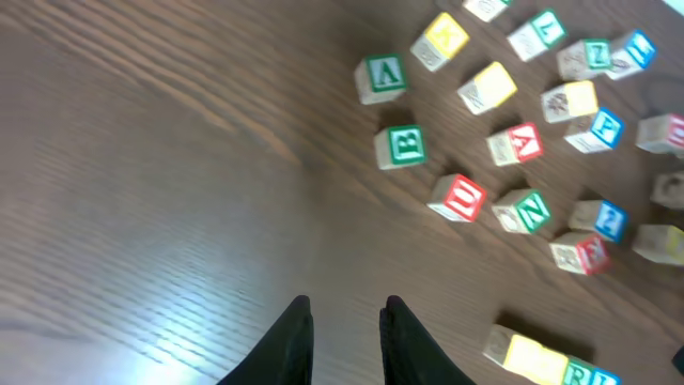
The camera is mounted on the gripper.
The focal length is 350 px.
[request] Where along the depth axis is the block located at 384,74, counting from the camera (cm)? No need to be exact. Number only.
[reply] 27
[request] What margin of depth does the spot at 577,89 have over the spot at 124,75 (cm)? No need to be exact. Number only.
[reply] 6
[request] I want to know how far the spot at 10,165 is from the camera. Answer in cm. No need to be exact. Number only.
[reply] 24
[request] what is distance of the spot at 170,302 to the camera
Answer in cm. No need to be exact. Number only.
[reply] 26
